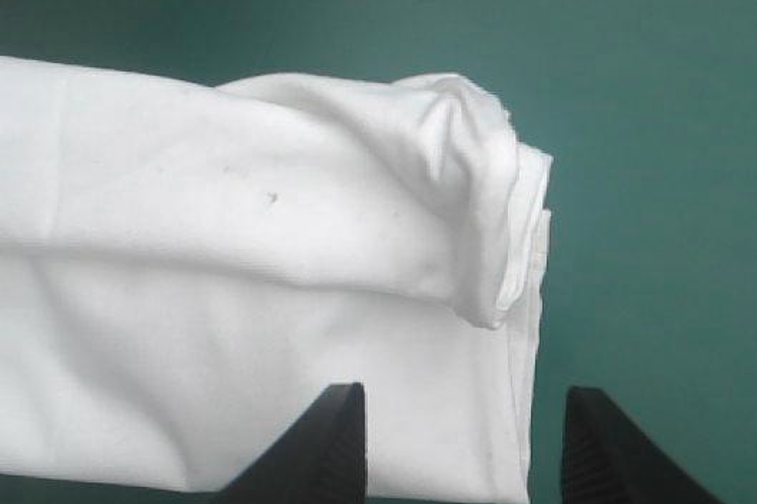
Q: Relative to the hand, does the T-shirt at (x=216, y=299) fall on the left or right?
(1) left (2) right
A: (1)
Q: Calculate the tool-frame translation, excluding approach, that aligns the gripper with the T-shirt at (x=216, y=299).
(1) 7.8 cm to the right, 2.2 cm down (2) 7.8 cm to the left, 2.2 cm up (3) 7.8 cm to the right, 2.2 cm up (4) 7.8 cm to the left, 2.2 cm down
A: (4)
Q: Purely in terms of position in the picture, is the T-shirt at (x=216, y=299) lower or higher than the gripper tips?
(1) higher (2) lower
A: (1)
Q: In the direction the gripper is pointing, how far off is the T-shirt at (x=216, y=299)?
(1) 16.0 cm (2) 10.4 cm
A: (2)
